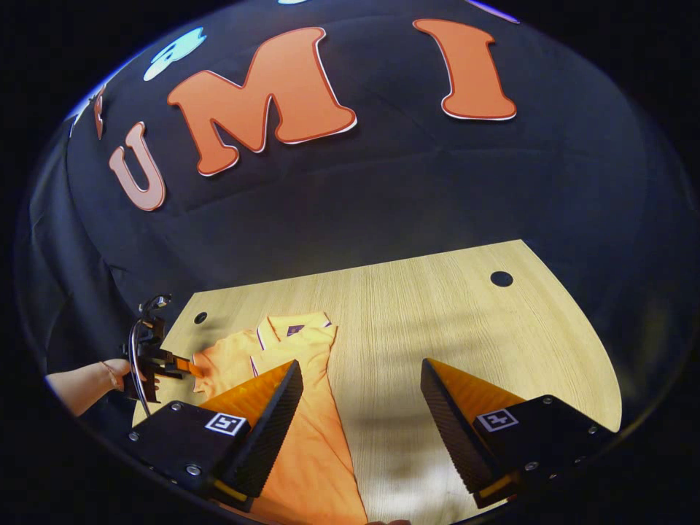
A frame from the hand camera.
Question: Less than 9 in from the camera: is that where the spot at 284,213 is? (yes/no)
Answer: No.

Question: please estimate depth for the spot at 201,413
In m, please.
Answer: 0.062 m.

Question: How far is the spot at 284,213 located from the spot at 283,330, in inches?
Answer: 11.9 in.

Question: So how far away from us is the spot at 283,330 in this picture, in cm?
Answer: 49.5 cm.

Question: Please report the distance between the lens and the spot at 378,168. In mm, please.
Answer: 418 mm.

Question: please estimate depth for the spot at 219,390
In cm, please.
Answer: 36.5 cm.

